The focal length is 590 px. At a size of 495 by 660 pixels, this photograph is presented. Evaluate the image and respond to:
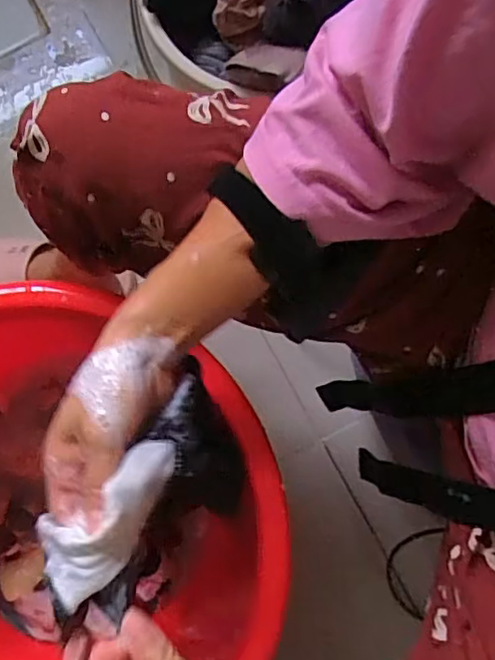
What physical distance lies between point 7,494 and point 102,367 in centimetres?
39.3

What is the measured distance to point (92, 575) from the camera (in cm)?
31.1

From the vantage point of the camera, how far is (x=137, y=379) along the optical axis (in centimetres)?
33.4

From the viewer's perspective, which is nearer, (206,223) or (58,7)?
(206,223)

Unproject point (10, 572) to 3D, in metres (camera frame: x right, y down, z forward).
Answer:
(-0.258, 0.261, 0.620)

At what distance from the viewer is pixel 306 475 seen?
81.5 cm

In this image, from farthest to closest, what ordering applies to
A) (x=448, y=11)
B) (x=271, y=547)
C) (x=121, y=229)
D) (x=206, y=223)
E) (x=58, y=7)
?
1. (x=58, y=7)
2. (x=271, y=547)
3. (x=121, y=229)
4. (x=206, y=223)
5. (x=448, y=11)

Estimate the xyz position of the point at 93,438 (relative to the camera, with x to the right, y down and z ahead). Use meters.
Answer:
(-0.085, 0.058, 0.316)

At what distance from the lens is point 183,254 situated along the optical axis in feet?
1.141

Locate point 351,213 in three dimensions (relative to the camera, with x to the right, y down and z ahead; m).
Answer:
(0.054, -0.067, 0.347)

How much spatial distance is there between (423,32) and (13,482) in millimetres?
582

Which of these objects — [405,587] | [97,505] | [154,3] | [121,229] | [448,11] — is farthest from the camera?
[405,587]

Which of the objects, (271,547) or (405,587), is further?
(405,587)

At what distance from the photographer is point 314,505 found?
2.681 ft

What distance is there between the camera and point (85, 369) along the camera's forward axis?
13.09 inches

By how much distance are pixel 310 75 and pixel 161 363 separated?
0.605 ft

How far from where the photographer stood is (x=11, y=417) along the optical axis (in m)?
0.634

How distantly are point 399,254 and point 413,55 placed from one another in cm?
16.0

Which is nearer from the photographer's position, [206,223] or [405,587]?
[206,223]

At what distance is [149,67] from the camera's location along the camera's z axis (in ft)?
2.335

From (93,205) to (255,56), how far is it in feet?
1.000

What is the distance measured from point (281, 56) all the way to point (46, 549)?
1.593 ft

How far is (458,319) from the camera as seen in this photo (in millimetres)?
426
